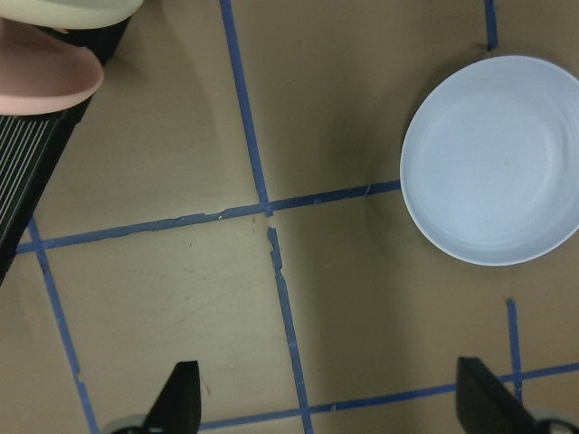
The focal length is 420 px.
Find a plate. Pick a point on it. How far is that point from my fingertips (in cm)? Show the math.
Where the fingertips would meet: pixel (324, 369), depth: about 16.0 cm
Plate: pixel (489, 163), depth: about 41.9 cm
Ahead = object depth - fingertip depth = 41.9 - 16.0 = 25.9 cm
Right of the fingertips: about 18.5 cm
Down from the fingertips: about -11.3 cm
Total distance = sqrt(ahead^2 + right^2 + down^2) = sqrt(25.9^2 + 18.5^2 + (-11.3)^2) = 33.8 cm
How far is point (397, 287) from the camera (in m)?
0.445
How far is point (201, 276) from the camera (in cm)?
44.0
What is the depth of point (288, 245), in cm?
43.5
